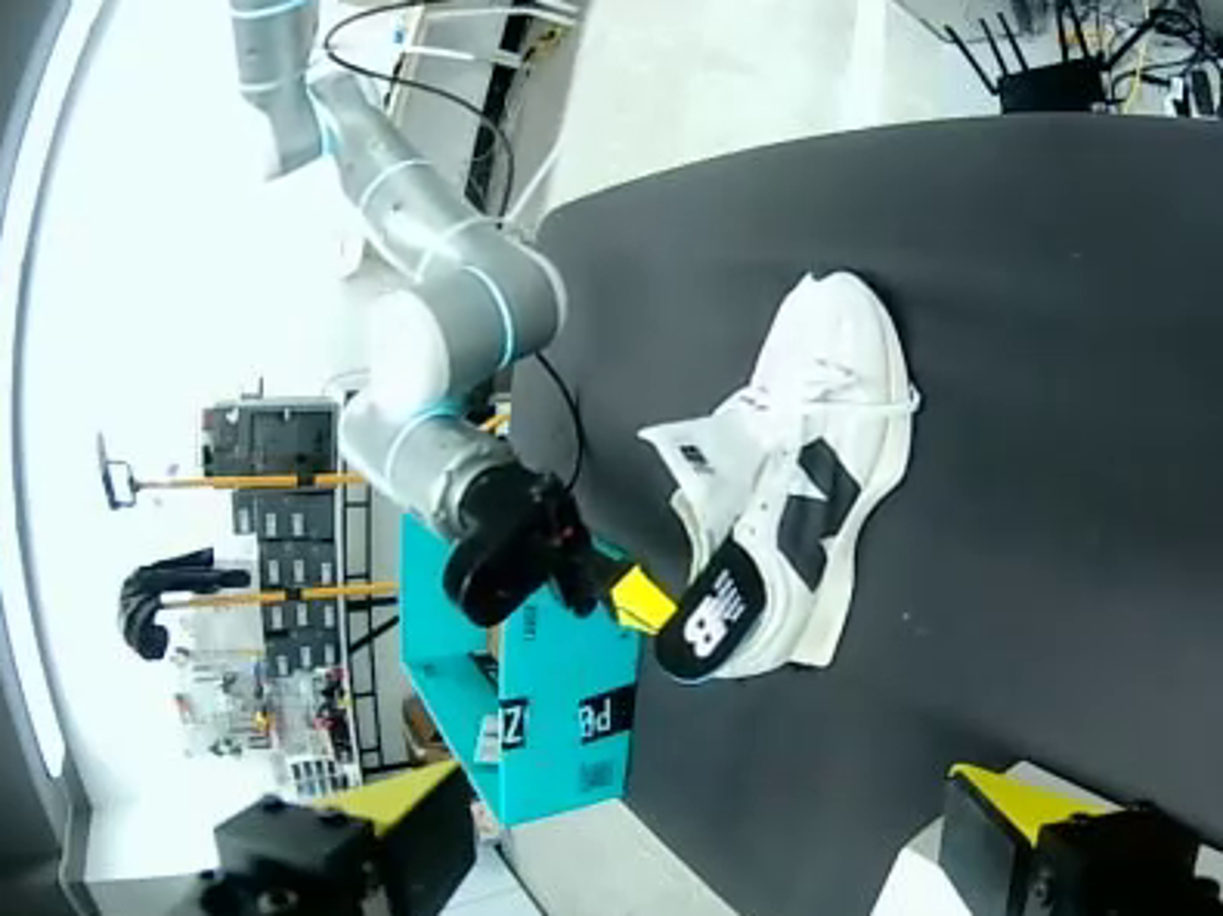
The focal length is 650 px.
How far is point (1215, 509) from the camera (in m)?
0.26
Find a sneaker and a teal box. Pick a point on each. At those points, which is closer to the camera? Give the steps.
Sneaker: pixel (797, 456), depth: about 40.7 cm
Teal box: pixel (555, 694), depth: about 62.3 cm
Comparison: 40.7 < 62.3
Closer to the camera: sneaker
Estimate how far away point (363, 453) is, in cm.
52.3
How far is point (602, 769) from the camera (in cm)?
69.3
